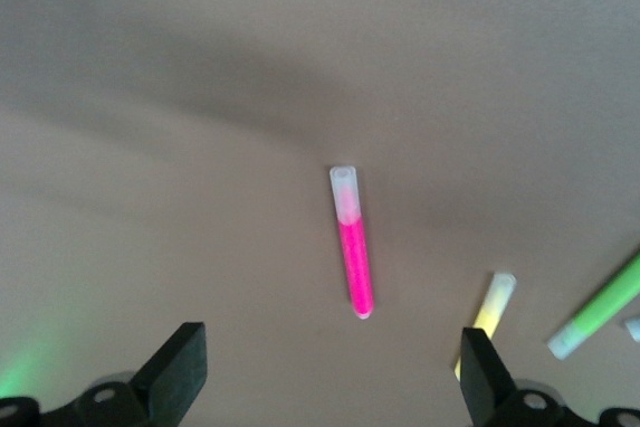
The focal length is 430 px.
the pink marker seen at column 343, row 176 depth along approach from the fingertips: 10 cm
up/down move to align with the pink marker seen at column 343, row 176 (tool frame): up by 6 cm
